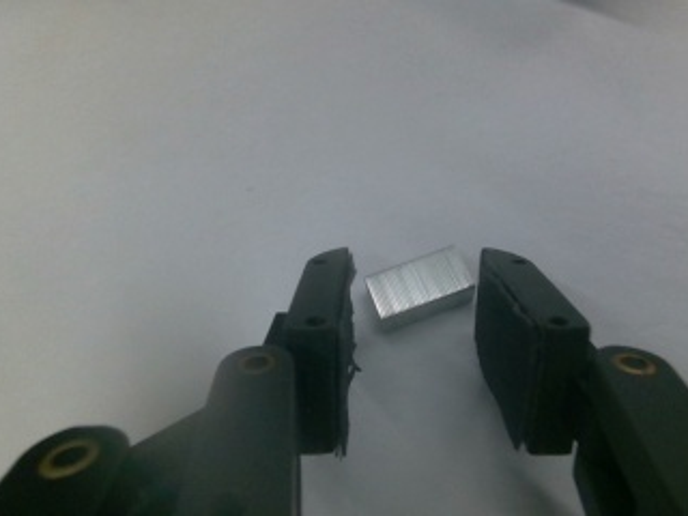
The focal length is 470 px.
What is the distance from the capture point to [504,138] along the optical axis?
0.141 meters

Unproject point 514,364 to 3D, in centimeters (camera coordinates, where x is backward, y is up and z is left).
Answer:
(-7.2, -1.7, -2.7)

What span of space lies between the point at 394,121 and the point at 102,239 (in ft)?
0.319

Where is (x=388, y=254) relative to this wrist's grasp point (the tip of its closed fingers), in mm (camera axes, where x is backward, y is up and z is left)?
(-14, 7, 4)

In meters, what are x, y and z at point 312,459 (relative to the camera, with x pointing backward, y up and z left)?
(-0.102, -0.044, 0.007)

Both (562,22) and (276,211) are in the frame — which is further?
(562,22)

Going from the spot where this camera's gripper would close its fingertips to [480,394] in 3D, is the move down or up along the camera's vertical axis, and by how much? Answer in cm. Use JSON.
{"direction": "down", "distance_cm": 2.4}

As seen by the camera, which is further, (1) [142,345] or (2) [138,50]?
(2) [138,50]

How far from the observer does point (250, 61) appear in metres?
0.179

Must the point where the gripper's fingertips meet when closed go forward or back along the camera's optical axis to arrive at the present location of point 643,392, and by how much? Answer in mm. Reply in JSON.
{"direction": "back", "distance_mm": 54}

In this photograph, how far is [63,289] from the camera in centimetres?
13.7

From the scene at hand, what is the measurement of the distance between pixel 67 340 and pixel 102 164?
0.064 m

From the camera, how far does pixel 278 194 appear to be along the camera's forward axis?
143mm

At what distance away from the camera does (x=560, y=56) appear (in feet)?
0.513

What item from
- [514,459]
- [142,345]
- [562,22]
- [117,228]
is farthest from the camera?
[562,22]

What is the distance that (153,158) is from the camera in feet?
0.523

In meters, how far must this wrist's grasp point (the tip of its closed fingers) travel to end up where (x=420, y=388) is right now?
0.024

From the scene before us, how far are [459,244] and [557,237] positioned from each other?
0.026m

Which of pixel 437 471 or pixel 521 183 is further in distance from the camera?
pixel 521 183

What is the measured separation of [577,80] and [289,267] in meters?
0.112

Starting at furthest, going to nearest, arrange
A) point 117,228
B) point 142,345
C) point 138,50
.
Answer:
1. point 138,50
2. point 117,228
3. point 142,345

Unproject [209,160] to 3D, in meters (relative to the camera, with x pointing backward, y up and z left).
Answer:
(-0.155, 0.032, 0.043)

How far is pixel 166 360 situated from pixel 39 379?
0.033 metres

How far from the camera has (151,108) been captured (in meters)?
0.173

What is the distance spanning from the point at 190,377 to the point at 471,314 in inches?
2.78

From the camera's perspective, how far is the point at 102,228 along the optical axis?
14.6 cm

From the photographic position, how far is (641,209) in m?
0.121
